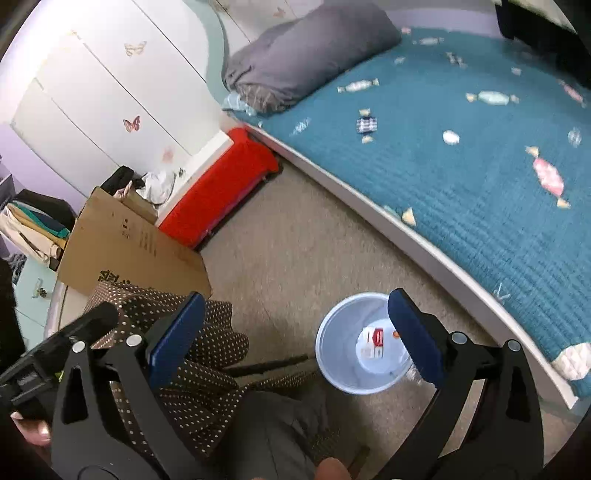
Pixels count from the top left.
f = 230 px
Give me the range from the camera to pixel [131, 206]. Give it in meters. ~1.060 meters
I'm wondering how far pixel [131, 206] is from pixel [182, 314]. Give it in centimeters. ~133.9 centimeters
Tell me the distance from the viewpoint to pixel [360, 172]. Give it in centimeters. ~50.5 centimeters
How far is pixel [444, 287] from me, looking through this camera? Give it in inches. ~15.8 inches
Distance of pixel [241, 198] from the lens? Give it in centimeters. ~137.1 centimeters
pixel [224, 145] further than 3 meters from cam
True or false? false
